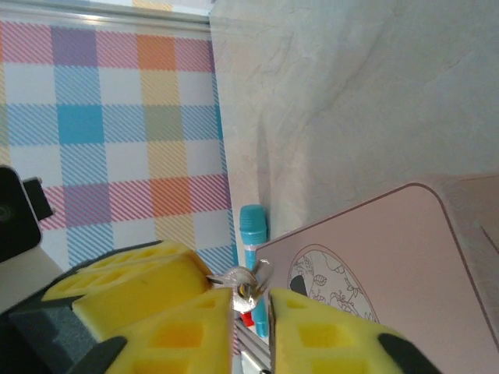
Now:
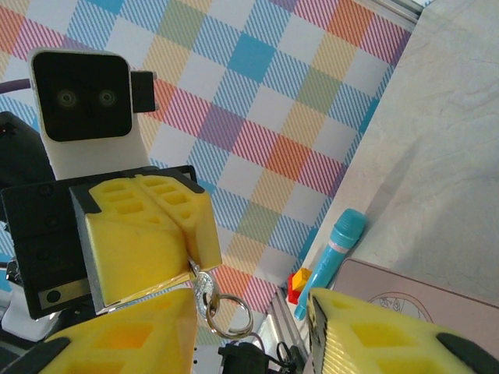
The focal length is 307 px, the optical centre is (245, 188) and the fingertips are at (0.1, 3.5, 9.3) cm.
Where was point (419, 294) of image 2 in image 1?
[317, 237]
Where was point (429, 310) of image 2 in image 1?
[329, 246]
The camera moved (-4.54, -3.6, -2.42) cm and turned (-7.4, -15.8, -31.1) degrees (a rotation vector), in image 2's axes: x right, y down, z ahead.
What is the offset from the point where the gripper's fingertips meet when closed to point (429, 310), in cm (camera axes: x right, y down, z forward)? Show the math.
Match in image 1: (329, 246)
Lens distortion: too large to triangulate
Depth ≈ 22.6 cm
Right of the camera ≈ 13.7 cm
Down from the camera ≈ 9.1 cm
Offset = (right, down, depth) - fingertips = (13.7, 9.1, 22.6) - (0.1, 3.5, 9.3) = (13.6, 5.6, 13.3) cm
Between the fingers? no
